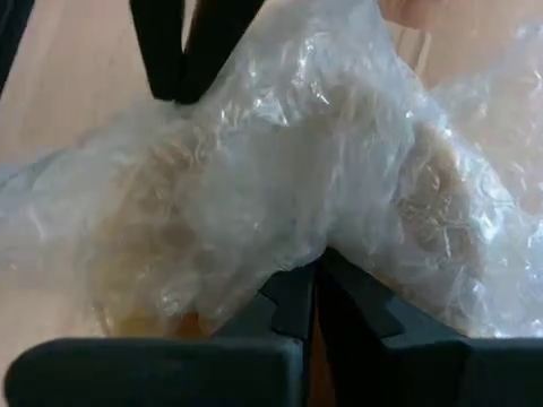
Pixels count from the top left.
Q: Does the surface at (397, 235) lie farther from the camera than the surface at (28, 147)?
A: no
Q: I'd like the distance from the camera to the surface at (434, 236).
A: 4.0in
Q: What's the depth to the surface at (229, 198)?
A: 4.2in
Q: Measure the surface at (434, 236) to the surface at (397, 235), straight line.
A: 0.4in
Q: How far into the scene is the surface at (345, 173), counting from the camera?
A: 3.9in
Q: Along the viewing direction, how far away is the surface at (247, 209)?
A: 4.2in
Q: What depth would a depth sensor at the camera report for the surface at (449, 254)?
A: 4.0in
